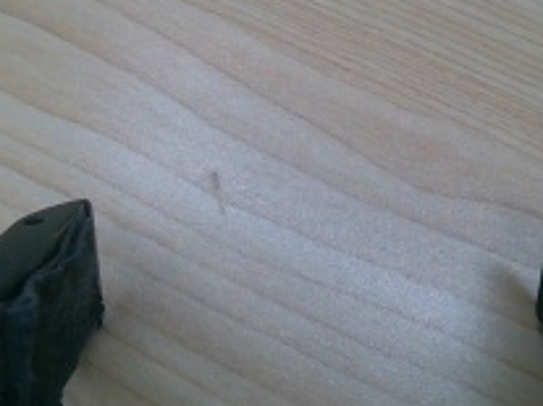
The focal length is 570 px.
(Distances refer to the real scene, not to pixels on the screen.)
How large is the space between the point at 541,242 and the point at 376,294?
0.035m

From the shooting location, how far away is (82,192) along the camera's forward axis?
0.378 ft

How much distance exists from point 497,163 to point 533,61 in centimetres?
3.1

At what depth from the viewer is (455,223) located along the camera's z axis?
0.370ft

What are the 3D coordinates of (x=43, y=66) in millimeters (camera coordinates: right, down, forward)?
(-52, -31, 129)

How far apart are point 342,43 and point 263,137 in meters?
0.032

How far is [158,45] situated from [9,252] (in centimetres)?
7.4

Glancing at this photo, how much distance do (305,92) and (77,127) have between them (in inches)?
1.97

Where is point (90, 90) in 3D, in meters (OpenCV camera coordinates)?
(-0.040, -0.025, 0.127)

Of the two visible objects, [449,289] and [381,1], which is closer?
[449,289]

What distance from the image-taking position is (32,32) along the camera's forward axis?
13.4cm

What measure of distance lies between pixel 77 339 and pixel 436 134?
8.2 cm

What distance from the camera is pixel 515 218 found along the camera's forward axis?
0.113 meters

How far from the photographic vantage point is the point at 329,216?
0.371 ft

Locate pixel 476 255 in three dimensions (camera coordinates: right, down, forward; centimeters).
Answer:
(3.9, 1.0, 11.0)

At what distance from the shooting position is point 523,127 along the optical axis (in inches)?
4.85

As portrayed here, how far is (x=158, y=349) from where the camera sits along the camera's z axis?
101mm

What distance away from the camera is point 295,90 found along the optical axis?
0.127 meters

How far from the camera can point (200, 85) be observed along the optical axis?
127 mm

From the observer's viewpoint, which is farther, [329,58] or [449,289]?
[329,58]

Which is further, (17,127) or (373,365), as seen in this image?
(17,127)
